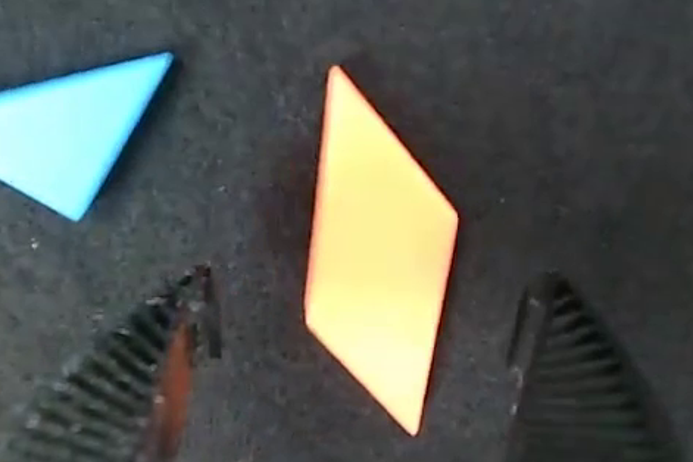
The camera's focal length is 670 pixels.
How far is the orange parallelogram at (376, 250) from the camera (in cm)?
13.0
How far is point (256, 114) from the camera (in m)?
0.122
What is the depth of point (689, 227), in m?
0.129
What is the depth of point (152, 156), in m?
0.126
